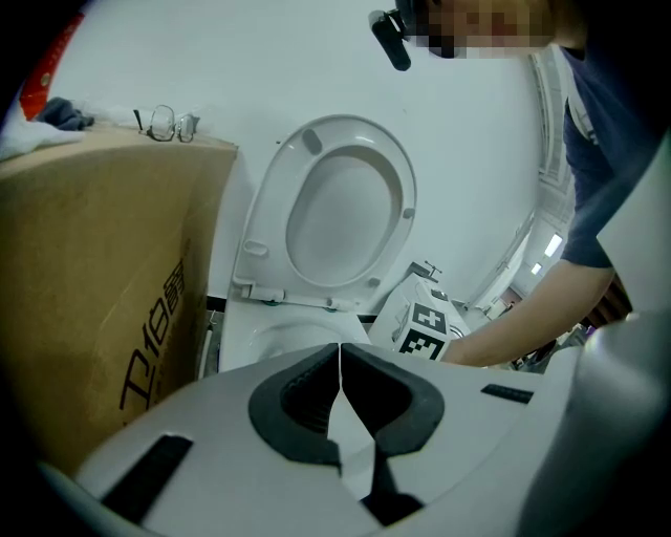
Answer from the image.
### What depth would a depth sensor at the camera report for the surface at column 349, row 203 (centimetres)?
30.2

### For this image, is the surface at column 436, row 156 less than 30 centimeters away from the camera? Write 1 for yes and 0 for no.
0

### Find the depth of the surface at column 258, row 265. Give it in centimetres.
27.2

### depth of the surface at column 243, row 282
Give it in centimetres.
26.9

### What depth does the camera see the surface at column 467, row 250 at (centimetres)?
106.4

### Need depth of the surface at column 210, row 309 from the camera. Give it in centimetres.
57.5

### Give me the direct distance from the surface at column 274, row 216 to the surface at column 258, row 265. Give it in centimetres.
9.5

